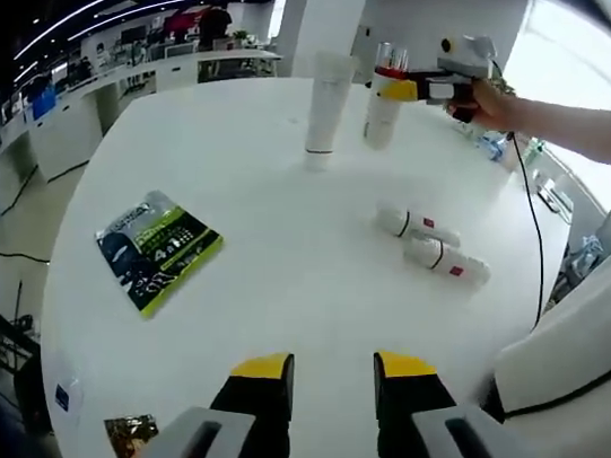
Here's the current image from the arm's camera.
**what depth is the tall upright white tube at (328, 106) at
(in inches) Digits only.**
11.5

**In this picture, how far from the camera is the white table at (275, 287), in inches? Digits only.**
8.6

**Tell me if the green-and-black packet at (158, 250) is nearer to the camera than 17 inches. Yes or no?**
yes

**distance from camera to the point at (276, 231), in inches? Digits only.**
10.5

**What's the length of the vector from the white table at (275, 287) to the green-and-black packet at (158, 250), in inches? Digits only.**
5.4

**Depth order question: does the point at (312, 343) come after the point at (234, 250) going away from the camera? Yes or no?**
no

